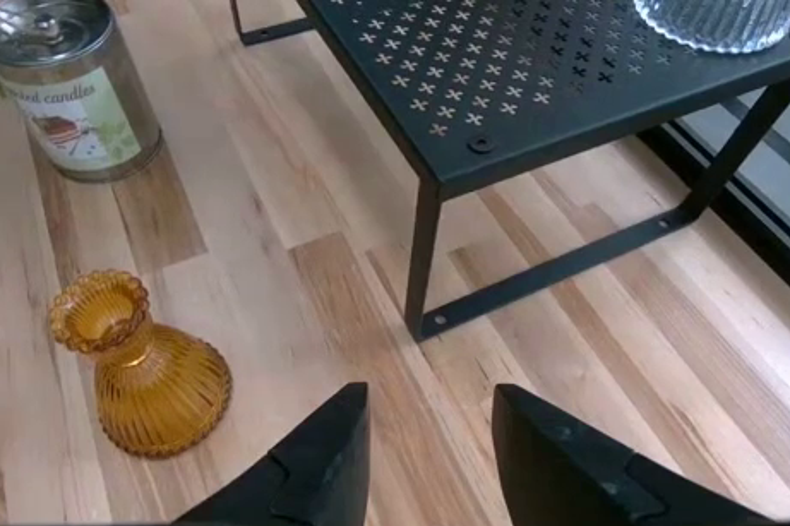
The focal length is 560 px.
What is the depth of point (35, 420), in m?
0.284
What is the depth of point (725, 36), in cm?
24.0
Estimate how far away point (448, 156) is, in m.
0.202
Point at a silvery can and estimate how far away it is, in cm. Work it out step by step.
Location: (52, 45)
Edges: (19, 106), (130, 61)
Span in pixels = sqrt((130 - 19)^2 + (106 - 61)^2) = 120 px
True span ≈ 6.8 cm
Distance from the camera = focal length * true span / span in pixels = 560 * 6.8 / 120 = 31.7 cm
